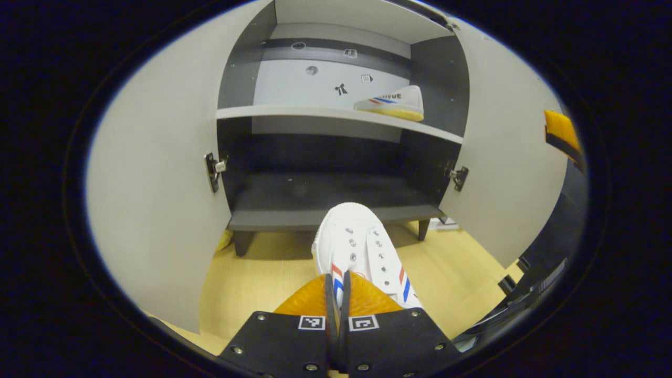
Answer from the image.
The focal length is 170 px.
Report the depth value at the shoe cabinet located at (336,184). I need it in centimetres.
~41.7 cm
Report the depth value at pixel (431,119). I need it in centimetres.
~38.7 cm
Report the depth value at the floor located at (252,283). I need it in centimetres.
~25.0 cm
Report the depth value at the white shoe located at (356,247). I need it in centimetres.
~14.7 cm
